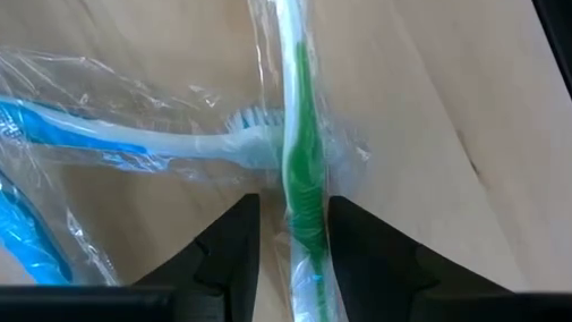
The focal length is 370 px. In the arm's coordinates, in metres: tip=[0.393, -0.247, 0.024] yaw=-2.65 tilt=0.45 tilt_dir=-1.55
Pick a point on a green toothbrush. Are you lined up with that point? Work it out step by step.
Green toothbrush: at (297, 118)
Where the gripper would land: (296, 219)
Offset right in the picture ≈ -0.003 m
Offset up in the picture ≈ 0.028 m
Picture right, in the arm's axes = (cos(yaw), sin(yaw)) = (cos(-2.65), sin(-2.65)) = (-0.882, -0.472)
Picture up, in the arm's axes = (-sin(yaw), cos(yaw)) = (0.472, -0.882)
Move = offset right · picture right + offset up · picture up = -0.003 · (-0.882, -0.472) + 0.028 · (0.472, -0.882) = (0.016, -0.023) m
New position = tip + move = (0.393, -0.247) + (0.016, -0.023) = (0.409, -0.270) m
Distance to move = √(0.016² + (-0.023)²) = 0.028 m
Lined up (within 0.02 m)? 0.028 ≥ 0.02, so no
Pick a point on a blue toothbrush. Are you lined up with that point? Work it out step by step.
Blue toothbrush: at (68, 134)
Where the gripper would land: (296, 219)
Offset right in the picture ≈ -0.061 m
Offset up in the picture ≈ 0.024 m
Picture right, in the arm's axes = (cos(yaw), sin(yaw)) = (cos(-2.65), sin(-2.65)) = (-0.882, -0.472)
Picture up, in the arm's axes = (-sin(yaw), cos(yaw)) = (0.472, -0.882)
Move = offset right · picture right + offset up · picture up = -0.061 · (-0.882, -0.472) + 0.024 · (0.472, -0.882) = (0.065, 0.008) m
New position = tip + move = (0.393, -0.247) + (0.065, 0.008) = (0.458, -0.239) m
Distance to move = √(0.065² + 0.008²) = 0.065 m
Lined up (within 0.02 m)? 0.065 ≥ 0.02, so no
